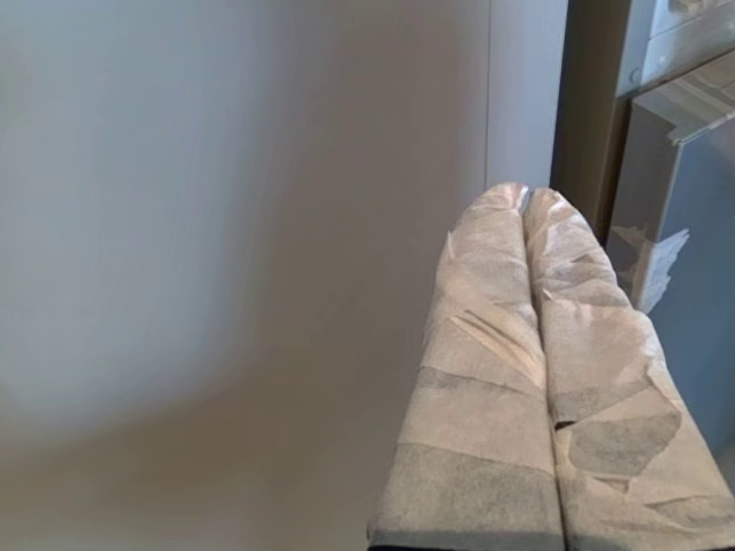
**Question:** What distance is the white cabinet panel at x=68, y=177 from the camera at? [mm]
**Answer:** 346mm

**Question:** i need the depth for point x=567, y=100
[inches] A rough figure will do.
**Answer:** 21in

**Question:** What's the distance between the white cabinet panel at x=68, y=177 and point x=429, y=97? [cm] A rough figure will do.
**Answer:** 20cm

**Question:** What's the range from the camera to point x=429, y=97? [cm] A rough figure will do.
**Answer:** 44cm

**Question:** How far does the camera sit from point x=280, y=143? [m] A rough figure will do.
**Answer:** 0.39m

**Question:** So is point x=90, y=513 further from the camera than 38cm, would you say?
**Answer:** yes

